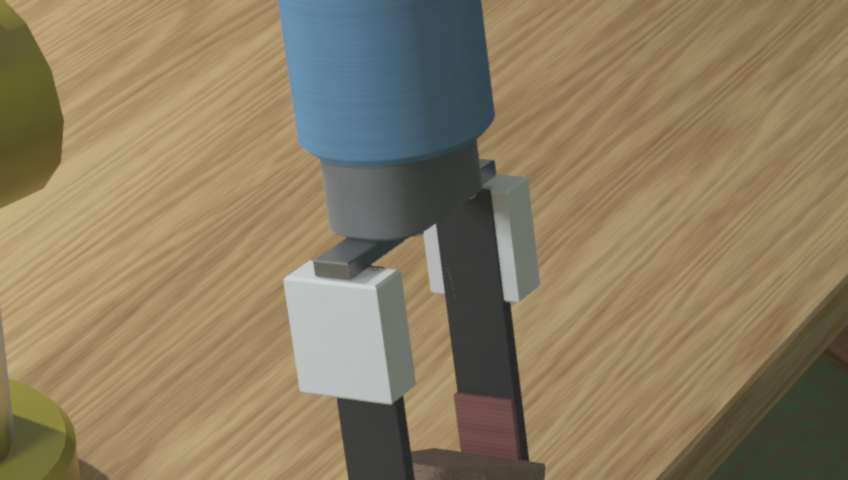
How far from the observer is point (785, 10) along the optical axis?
169.6 cm

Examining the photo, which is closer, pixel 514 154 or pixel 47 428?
pixel 47 428

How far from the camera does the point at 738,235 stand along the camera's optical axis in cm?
147.3

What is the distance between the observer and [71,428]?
1277mm

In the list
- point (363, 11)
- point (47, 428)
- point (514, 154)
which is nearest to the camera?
point (363, 11)

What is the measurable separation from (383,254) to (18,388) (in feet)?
1.272

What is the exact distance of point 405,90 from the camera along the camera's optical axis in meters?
0.930

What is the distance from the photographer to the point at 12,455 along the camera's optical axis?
125.5 cm

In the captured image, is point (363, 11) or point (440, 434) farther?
point (440, 434)

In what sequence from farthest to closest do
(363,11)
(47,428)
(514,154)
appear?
(514,154) → (47,428) → (363,11)

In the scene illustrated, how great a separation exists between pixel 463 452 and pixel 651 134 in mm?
551

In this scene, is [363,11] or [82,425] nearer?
[363,11]

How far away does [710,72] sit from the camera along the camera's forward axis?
163.0 cm

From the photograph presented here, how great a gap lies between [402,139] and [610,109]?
0.669m

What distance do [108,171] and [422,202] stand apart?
61.8cm

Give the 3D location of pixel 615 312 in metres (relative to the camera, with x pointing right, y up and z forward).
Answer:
(0.092, -0.035, 1.412)

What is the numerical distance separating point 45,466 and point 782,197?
44.6cm

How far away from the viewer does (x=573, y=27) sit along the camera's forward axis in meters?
1.683

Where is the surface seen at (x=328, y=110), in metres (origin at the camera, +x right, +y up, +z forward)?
(-0.030, 0.041, 0.938)

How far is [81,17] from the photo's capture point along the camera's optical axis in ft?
5.608

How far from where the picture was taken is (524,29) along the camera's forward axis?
1682 millimetres

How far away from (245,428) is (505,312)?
33.8cm

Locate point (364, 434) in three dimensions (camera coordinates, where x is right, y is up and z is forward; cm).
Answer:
(-2.0, -6.4, 97.2)
